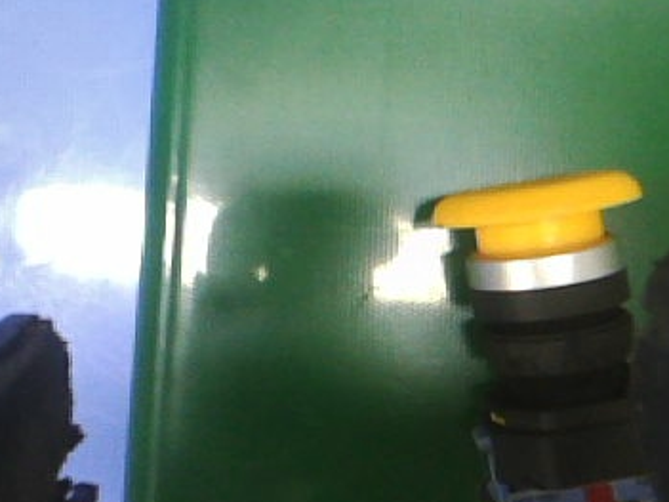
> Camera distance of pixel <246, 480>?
19.6 centimetres.
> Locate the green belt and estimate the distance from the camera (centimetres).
<317, 460>, 19.6 centimetres
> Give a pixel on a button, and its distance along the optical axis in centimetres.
<553, 346>, 17.3 centimetres
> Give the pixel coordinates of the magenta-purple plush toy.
Not in frame.
